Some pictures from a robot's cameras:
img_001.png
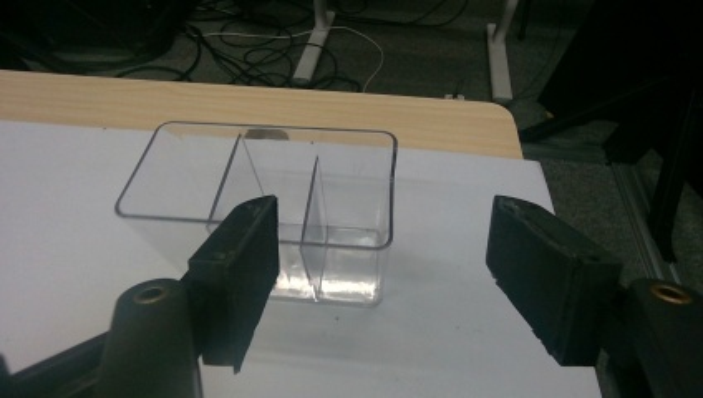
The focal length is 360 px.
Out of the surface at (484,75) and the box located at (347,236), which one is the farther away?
The surface at (484,75).

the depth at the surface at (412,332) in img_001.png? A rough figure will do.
9 inches.

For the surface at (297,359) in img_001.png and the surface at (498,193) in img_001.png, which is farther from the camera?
The surface at (498,193) in img_001.png.

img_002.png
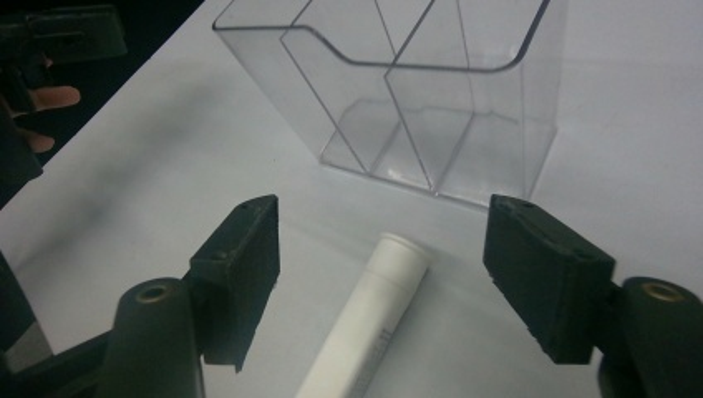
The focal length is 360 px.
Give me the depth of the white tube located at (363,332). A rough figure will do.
6 inches.

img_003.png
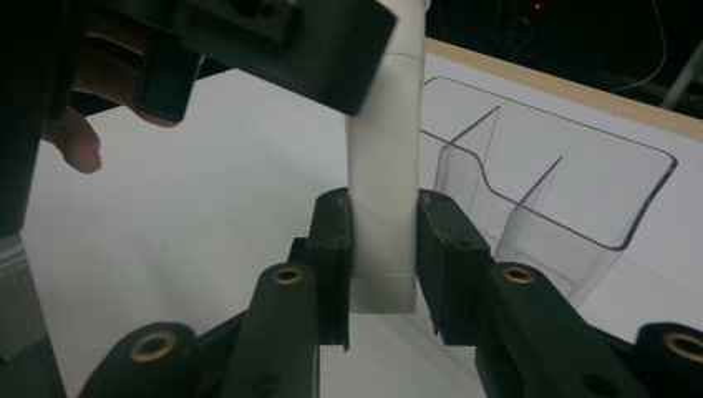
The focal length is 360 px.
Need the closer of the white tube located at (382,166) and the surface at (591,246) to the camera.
The white tube located at (382,166).

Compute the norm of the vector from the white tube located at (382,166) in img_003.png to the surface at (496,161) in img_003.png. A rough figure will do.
6 inches.

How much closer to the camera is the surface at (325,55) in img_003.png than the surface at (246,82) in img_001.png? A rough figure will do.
51 inches.

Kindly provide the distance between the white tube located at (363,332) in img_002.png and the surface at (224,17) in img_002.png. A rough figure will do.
6 inches.

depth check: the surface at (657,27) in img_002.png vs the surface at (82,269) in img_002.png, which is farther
The surface at (82,269) in img_002.png.

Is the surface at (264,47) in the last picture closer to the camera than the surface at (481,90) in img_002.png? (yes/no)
Yes.

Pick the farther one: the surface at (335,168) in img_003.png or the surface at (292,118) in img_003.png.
The surface at (292,118) in img_003.png.

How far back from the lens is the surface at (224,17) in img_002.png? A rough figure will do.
6 inches.

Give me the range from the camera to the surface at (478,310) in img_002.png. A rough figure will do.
6 inches.

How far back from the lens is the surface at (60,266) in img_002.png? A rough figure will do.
11 inches.

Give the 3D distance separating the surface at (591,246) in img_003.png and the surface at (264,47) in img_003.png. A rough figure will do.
6 inches.

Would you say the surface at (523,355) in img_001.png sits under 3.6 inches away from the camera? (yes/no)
No.

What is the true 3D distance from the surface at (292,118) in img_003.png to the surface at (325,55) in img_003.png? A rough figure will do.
13 inches.

